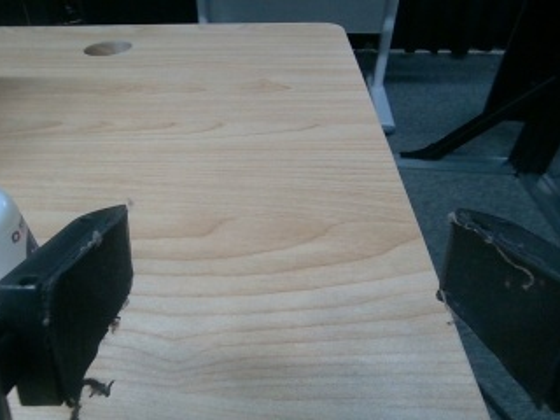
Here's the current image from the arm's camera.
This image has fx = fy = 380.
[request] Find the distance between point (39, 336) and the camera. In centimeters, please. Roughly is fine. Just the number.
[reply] 6
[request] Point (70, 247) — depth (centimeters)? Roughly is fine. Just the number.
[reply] 7
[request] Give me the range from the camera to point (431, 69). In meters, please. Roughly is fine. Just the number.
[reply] 1.78
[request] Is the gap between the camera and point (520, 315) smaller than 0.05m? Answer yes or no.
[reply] no
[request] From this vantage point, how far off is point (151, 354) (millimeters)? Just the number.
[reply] 133
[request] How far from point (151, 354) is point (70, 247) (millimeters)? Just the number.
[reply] 78
